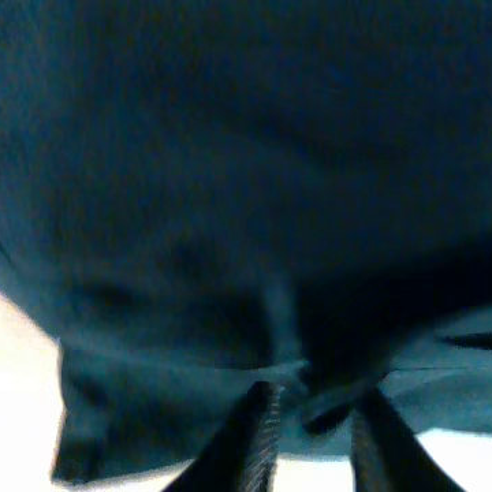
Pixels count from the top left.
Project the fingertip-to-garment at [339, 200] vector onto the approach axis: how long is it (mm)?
20
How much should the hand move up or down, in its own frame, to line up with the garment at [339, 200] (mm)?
39 up
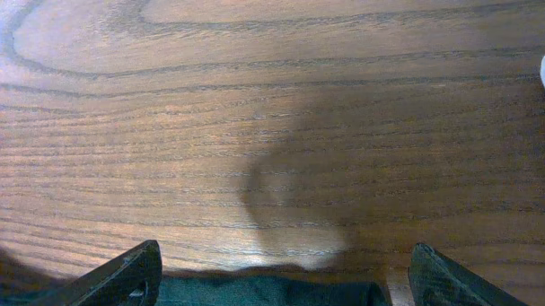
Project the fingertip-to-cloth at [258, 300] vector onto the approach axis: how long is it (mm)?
13
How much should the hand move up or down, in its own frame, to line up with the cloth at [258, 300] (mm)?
31 down
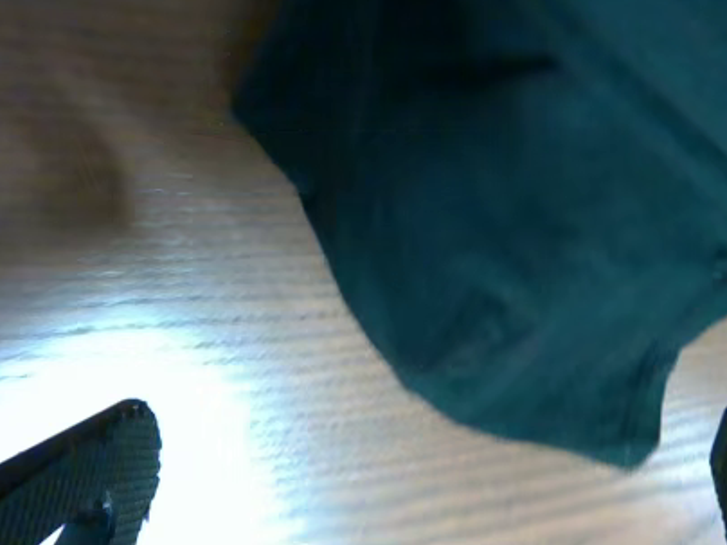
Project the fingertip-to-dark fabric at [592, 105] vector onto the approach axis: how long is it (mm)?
108
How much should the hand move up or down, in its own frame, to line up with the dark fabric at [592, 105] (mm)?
27 up
